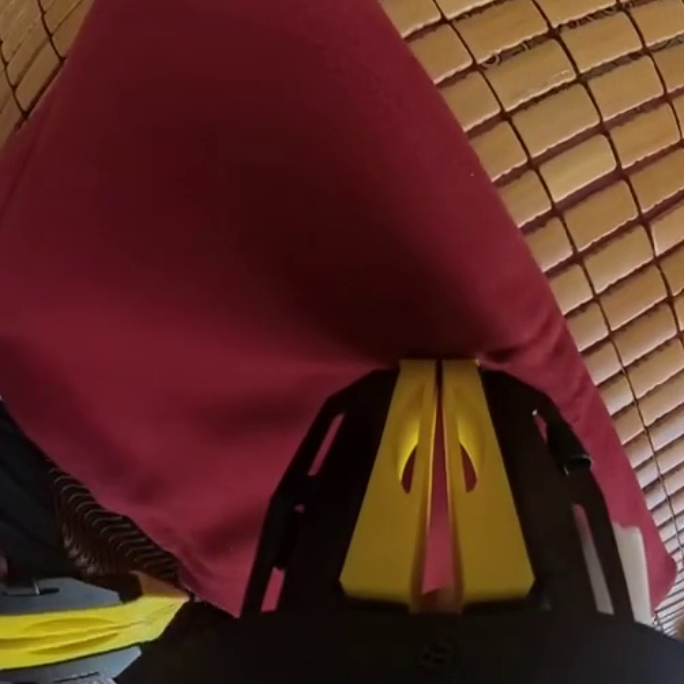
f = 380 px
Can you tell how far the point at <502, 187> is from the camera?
That's 14.7 cm.
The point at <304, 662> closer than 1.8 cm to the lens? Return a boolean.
false
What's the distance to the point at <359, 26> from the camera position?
About 10.8 cm.
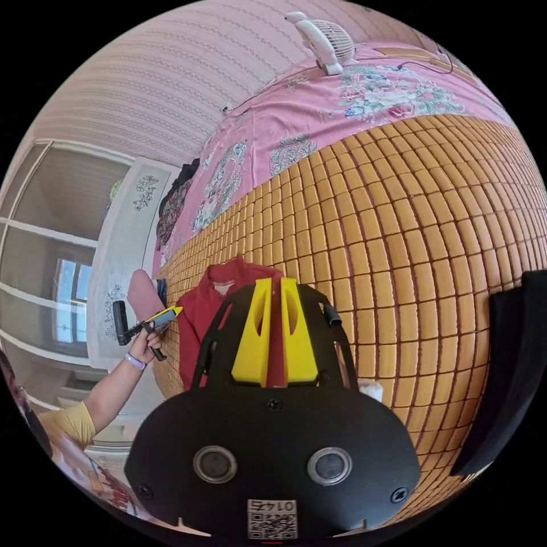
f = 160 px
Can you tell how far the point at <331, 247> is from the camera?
That's 18.8 cm.
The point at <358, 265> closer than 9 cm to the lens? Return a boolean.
false
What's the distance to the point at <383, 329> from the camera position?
About 13.7 cm.
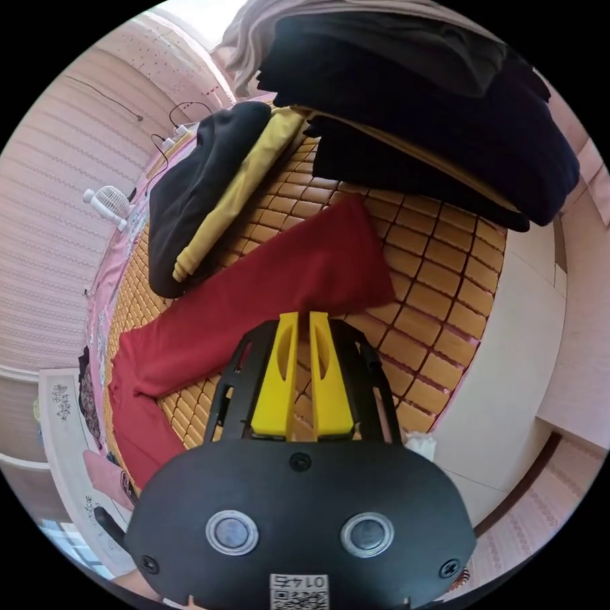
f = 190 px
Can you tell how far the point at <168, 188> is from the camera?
That's 22.4 cm.
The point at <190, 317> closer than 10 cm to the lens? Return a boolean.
false
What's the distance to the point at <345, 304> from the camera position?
About 15.6 cm.
